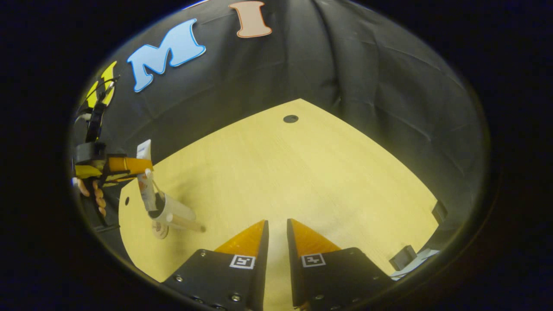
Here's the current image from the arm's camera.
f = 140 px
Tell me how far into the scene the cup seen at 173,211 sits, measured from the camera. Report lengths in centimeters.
20.7
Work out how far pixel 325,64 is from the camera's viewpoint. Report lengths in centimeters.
52.0
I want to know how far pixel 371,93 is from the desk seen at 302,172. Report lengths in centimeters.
49.6
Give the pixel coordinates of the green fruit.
can't see any green fruit
